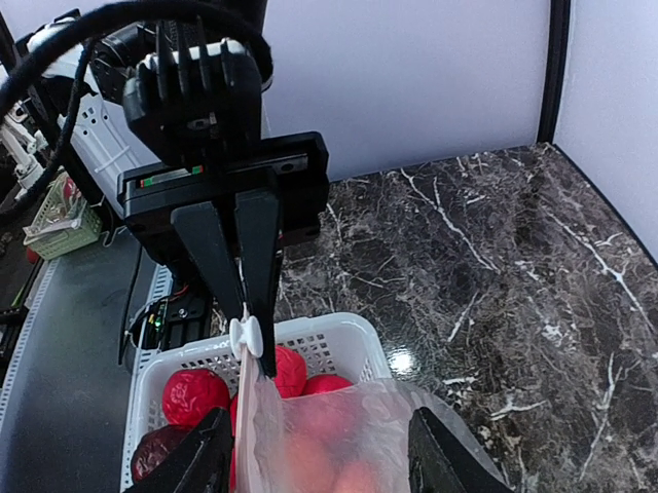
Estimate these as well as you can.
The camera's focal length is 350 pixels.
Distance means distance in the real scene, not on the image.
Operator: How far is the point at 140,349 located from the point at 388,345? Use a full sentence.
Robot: Taking depth into account, the point at 140,349 and the point at 388,345 are 15 inches apart.
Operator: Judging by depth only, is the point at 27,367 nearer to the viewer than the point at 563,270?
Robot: nope
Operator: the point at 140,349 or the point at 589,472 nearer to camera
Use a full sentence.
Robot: Between the point at 140,349 and the point at 589,472, the lens is nearest to the point at 589,472.
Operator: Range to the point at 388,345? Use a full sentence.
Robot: The point at 388,345 has a depth from the camera of 17 inches.
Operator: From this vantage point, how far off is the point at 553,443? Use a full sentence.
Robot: The photo places the point at 553,443 at a depth of 11 inches.
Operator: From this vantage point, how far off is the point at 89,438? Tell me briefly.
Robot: The point at 89,438 is at a depth of 15 inches.
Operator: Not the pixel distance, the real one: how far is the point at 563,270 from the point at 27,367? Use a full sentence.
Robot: A string stretched from the point at 563,270 to the point at 27,367 would measure 38 inches.
